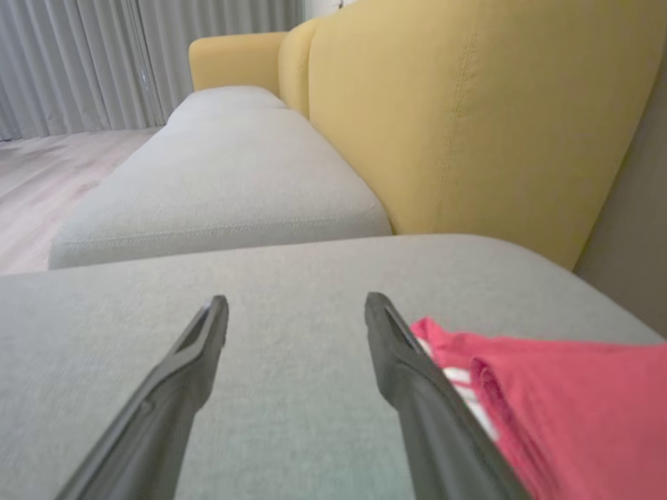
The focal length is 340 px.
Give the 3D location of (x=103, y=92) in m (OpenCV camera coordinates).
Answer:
(-2.070, -1.430, 2.938)

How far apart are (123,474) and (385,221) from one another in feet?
1.821

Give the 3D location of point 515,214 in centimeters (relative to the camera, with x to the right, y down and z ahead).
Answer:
(26.5, -5.1, 53.9)

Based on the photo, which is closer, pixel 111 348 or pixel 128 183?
pixel 111 348

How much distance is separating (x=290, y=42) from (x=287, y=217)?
1.630 meters

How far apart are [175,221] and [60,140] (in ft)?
10.756

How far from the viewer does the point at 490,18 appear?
1.393ft

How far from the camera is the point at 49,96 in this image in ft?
9.364

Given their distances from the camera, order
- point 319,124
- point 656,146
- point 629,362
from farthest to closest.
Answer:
point 319,124, point 656,146, point 629,362

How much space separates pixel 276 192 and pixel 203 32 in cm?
313.7

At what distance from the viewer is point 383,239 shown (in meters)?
0.411

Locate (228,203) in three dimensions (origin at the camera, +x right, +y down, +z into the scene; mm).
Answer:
(-166, -75, 535)

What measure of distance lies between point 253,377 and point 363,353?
0.074 meters

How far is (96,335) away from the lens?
0.738ft

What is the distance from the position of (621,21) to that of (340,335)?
1.666 feet

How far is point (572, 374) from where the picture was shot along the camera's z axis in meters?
0.179

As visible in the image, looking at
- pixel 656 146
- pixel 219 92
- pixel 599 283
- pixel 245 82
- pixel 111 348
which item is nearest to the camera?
pixel 111 348

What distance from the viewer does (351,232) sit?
0.544 meters

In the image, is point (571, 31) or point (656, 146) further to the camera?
point (656, 146)

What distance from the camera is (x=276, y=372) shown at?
0.206 metres

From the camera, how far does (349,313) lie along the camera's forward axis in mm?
264

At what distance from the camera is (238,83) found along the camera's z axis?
2.474 meters

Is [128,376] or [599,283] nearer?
[128,376]
